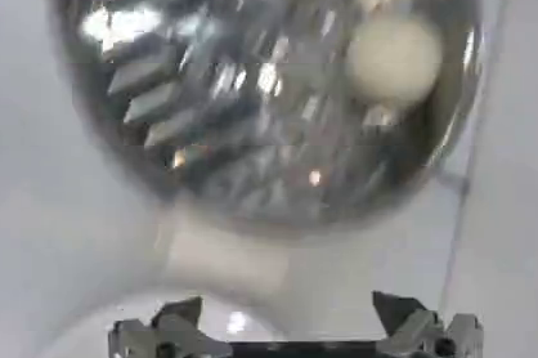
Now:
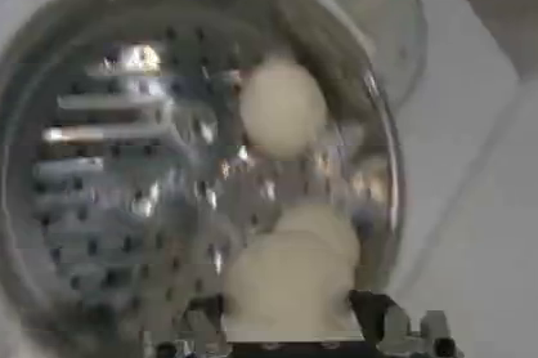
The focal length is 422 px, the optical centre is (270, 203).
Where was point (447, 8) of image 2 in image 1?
out of view
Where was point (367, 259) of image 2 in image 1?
[452, 44]
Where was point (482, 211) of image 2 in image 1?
out of view
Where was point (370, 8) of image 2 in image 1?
out of view
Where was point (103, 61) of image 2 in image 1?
out of view
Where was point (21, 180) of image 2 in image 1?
[106, 96]
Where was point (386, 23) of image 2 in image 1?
out of view
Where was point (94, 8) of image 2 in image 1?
out of view
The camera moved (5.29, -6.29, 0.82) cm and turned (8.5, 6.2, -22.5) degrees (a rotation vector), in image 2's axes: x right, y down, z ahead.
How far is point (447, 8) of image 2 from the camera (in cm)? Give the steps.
Same point in image 1: out of view, so can't triangulate
Estimated depth ≈ 67.1 cm
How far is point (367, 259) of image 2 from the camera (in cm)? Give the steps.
Same point in image 1: (452, 44)
Lens distortion: small
With the camera's turn undone = (452, 44) rotated by (-8.5, -6.2, 22.5) degrees = (428, 182)
Shift in y = 182 - 259 = -77 px
Pixels from centre = 182 - 203 = -21 px
Depth = (focal length × move down - pixels from centre × move ahead) / shift = (422 × (-6.29) - (-21) × 0.82) / (-77) = (-2654.38 - (-17.22)) / (-77) = -2637.16 / (-77) = 34.2 cm
